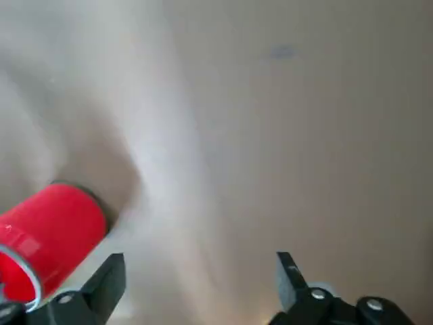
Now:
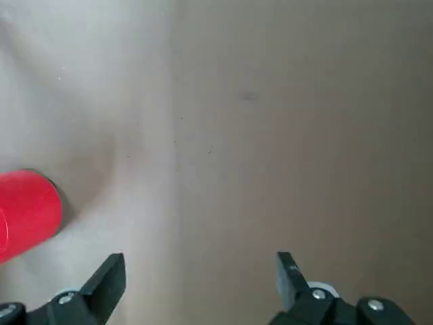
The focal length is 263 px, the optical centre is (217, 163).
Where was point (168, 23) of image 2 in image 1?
out of view
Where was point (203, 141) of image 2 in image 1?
[231, 120]
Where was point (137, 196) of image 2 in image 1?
[171, 190]
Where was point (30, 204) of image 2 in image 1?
[69, 223]
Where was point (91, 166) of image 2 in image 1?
[116, 168]
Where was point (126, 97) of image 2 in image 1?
[128, 84]
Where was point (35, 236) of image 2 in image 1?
[85, 248]
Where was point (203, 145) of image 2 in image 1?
[232, 125]
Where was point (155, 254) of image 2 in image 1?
[204, 242]
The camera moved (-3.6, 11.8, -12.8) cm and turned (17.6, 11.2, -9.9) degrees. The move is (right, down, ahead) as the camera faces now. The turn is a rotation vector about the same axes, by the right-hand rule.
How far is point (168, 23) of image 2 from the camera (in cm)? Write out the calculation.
Match in image 1: out of view, so can't triangulate
Estimated depth: about 59.0 cm
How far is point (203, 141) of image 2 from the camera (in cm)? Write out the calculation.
Match in image 1: (231, 120)
Lens distortion: small
With the camera's turn undone = (231, 120) rotated by (-17.6, -11.2, 9.9) degrees = (179, 200)
Shift in y = 200 - 141 = 59 px
Pixels from centre = 200 - 163 = 37 px
Depth = (focal length * move down - pixels from centre * move ahead) / shift = (263 * 11.8 - 37 * (-12.8)) / 59 = (3103.4 - (-473.6)) / 59 = 3577 / 59 = 60.6 cm
